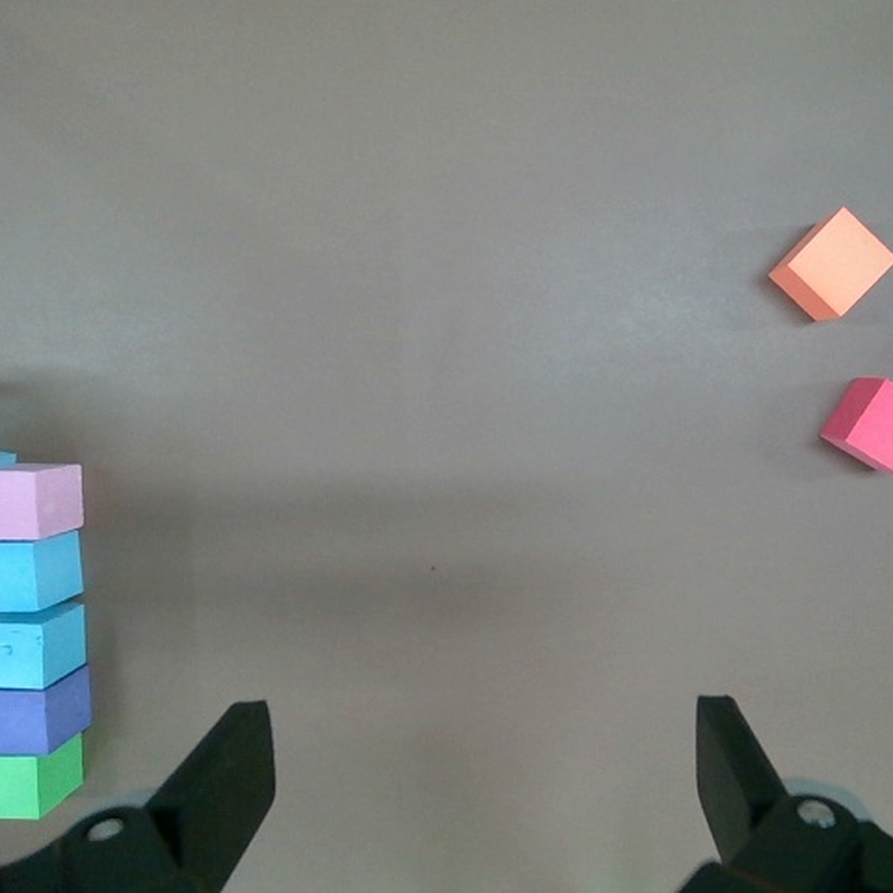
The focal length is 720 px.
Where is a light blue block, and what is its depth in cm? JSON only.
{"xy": [13, 575], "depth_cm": 61.5}
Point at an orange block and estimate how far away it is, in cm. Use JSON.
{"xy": [832, 268], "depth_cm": 56.0}
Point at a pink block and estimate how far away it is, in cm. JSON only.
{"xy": [882, 423], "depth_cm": 57.4}
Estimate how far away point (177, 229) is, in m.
0.638
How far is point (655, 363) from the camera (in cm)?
63.1
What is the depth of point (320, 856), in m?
0.693
